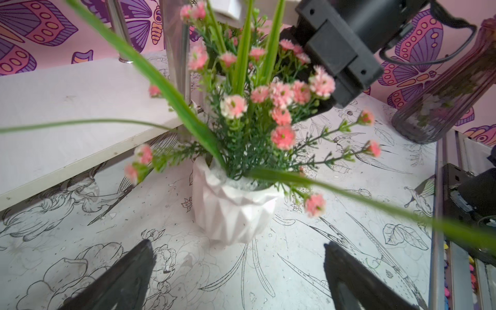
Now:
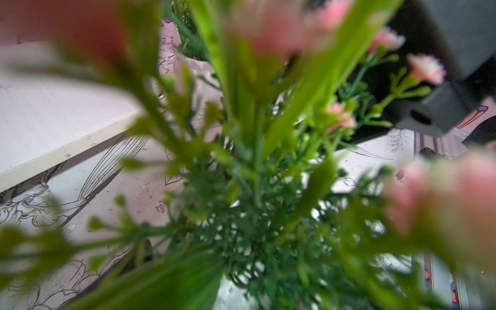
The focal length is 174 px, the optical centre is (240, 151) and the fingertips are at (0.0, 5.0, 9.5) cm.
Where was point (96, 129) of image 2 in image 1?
[138, 133]
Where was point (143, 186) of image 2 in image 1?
[171, 184]
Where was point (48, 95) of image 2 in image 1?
[103, 105]
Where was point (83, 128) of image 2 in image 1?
[128, 131]
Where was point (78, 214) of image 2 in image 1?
[118, 204]
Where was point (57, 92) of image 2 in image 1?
[108, 102]
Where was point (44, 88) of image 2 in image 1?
[100, 99]
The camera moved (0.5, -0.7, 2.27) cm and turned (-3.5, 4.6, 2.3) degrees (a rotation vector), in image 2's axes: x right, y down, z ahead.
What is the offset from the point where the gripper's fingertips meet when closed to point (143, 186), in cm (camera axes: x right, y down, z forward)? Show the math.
In image 1: (171, 184)
Lens distortion: small
With the camera's turn undone = (171, 184) rotated by (3.5, -4.6, -2.3) degrees = (156, 177)
Parallax in x = 156 − 143 = 13 px
Pixels from centre = 156 − 240 = -84 px
Depth = (focal length × move right − pixels from centre × move ahead) ÷ parallax = (174 × 0.5 − (-84) × 2.27) ÷ 13 = (87 − (-190.68)) ÷ 13 = 277.68 ÷ 13 = 21.4 cm
Right of the camera ≈ -11.9 cm
Down from the camera ≈ 4.0 cm
From the fingertips = (right, down, depth) − fingertips = (-11.9, 4.0, 21.4) − (0.0, 5.0, 9.5) = (-11.9, -1.0, 11.9) cm
Is that point where the fingertips would close? no
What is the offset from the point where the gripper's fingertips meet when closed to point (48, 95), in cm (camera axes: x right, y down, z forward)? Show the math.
In image 1: (103, 105)
Lens distortion: small, but non-square pixels can throw off triangulation
Depth ≈ 18.8 cm
Right of the camera ≈ -20.8 cm
Down from the camera ≈ -5.7 cm
From the fingertips = (right, down, depth) − fingertips = (-20.8, -5.7, 18.8) − (0.0, 5.0, 9.5) = (-20.8, -10.7, 9.3) cm
Is that point where the fingertips would close? no
